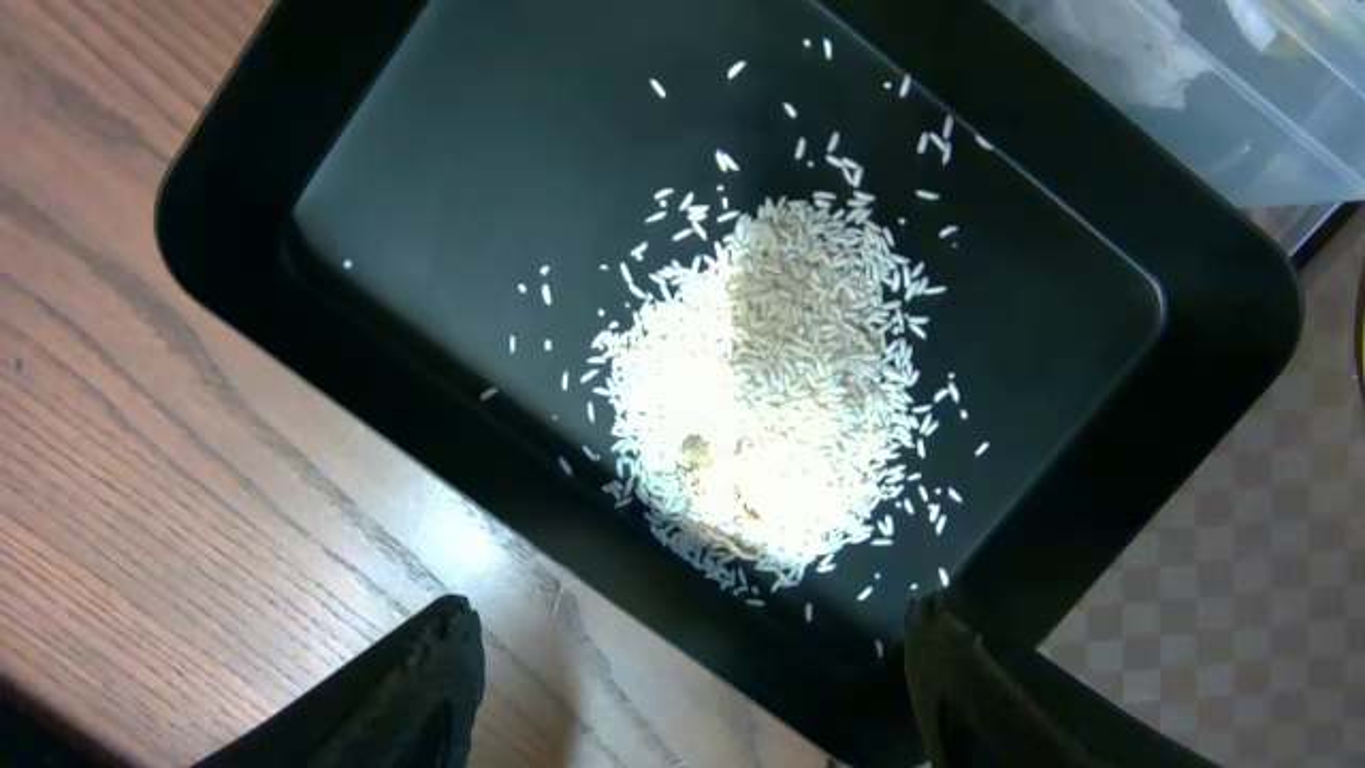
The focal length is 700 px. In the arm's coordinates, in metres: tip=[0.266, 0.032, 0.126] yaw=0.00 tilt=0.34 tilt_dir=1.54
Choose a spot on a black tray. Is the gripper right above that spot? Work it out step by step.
Black tray: at (1116, 327)
Where the gripper would land: (680, 440)
Offset right in the picture ~ 0.141 m
Offset up in the picture ~ 0.038 m
Picture right, in the arm's axes = (cos(yaw), sin(yaw)) = (cos(0.00), sin(0.00)) = (1.000, 0.000)
Picture up, in the arm's axes = (-sin(yaw), cos(yaw)) = (0.000, 1.000)
Move = offset right * picture right + offset up * picture up = 0.141 * (1.000, 0.000) + 0.038 * (0.000, 1.000) = (0.141, 0.038) m
New position = tip + move = (0.266, 0.032) + (0.141, 0.038) = (0.407, 0.070) m
Distance to move = sqrt(0.141**2 + 0.038**2) = 0.146 m
Lined up (within 0.02 m)? 0.146 >= 0.02, so no
